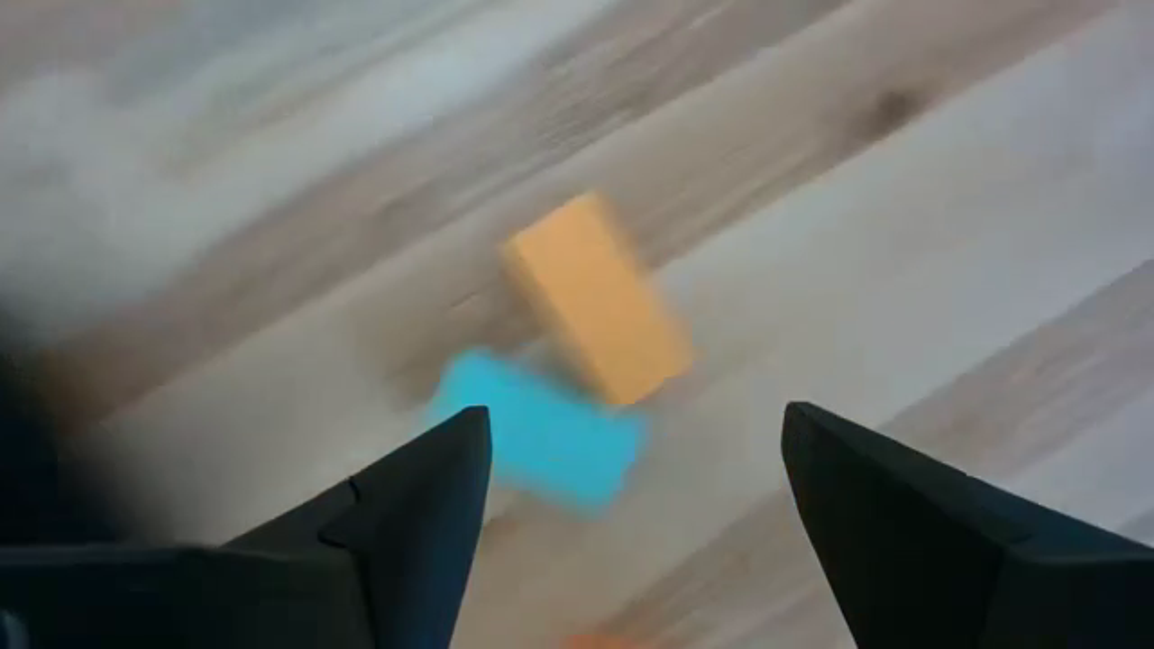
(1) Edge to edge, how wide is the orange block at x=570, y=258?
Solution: approximately 3.1 cm
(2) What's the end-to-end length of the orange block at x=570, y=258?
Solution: approximately 6.3 cm
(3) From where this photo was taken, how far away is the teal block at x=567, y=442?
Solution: approximately 18.3 cm
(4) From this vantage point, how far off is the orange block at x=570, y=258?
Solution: approximately 17.4 cm
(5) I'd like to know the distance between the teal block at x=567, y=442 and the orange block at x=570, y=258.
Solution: approximately 5.7 cm
